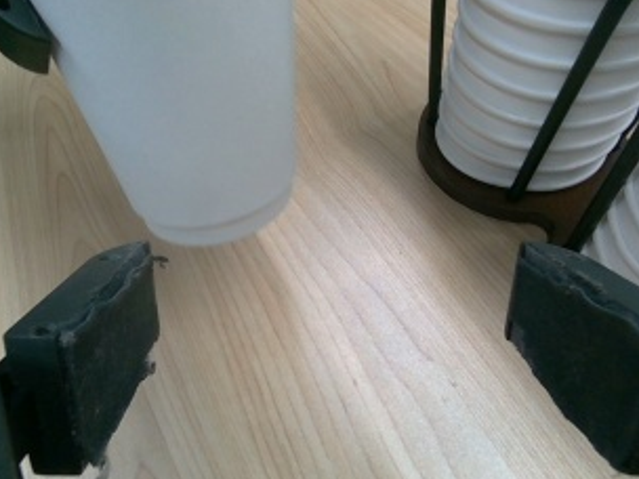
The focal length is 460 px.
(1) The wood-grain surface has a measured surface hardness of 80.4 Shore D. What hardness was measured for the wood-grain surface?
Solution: 80.4 Shore D
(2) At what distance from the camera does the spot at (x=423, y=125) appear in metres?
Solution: 0.262
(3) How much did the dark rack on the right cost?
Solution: Can't tell from the photo.
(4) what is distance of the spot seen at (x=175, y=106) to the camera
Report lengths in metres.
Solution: 0.125
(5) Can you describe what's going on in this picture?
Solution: Two dark, worn gripper fingers reach over a light wood-grain surface, with a smooth white tapered container at the upper left and ridged white items in a dark wire holder on the right.
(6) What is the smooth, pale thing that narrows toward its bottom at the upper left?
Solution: It looks like a plain white cup or similar tapered container.
